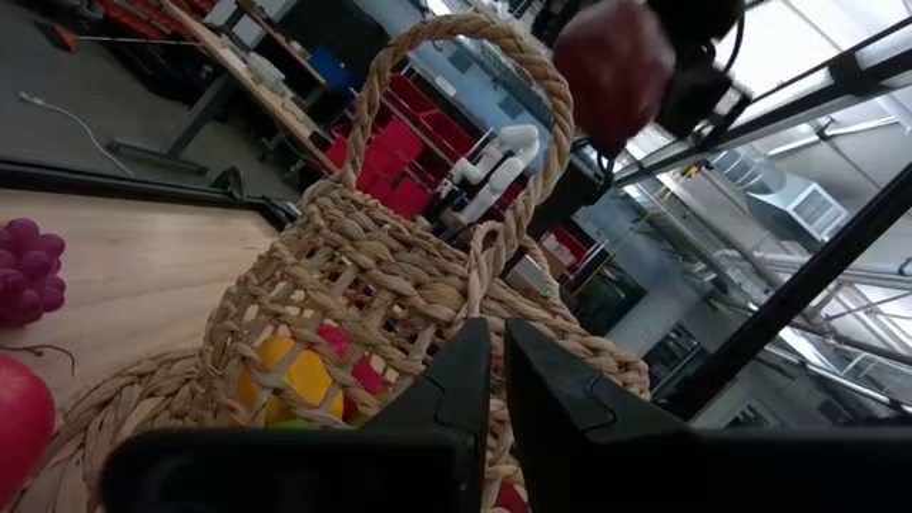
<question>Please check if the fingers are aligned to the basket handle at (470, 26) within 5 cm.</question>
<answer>No</answer>
